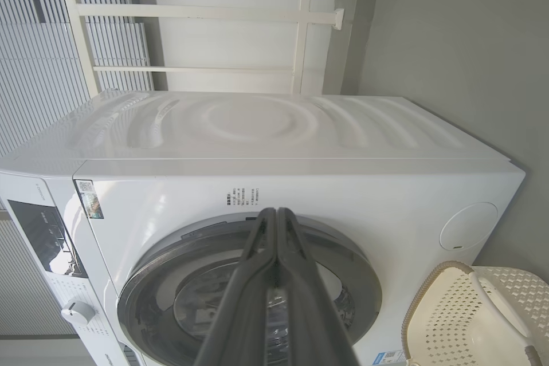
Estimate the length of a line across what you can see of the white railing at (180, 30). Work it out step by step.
Actual size ≈ 89.7 cm
Edges: (72, 30), (306, 30)
Apparent size = 306 - 72 = 234 px
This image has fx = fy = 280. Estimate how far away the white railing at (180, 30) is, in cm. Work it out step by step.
Depth = focal length * actual size / apparent size = 280 * 89.7 / 234 = 107.3 cm
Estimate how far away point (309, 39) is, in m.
1.247
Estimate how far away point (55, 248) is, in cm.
45.7
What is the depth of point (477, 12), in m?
0.554
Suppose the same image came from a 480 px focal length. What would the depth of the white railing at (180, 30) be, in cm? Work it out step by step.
Depth = focal length * actual size / apparent size = 480 * 89.7 / 234 = 184.0 cm
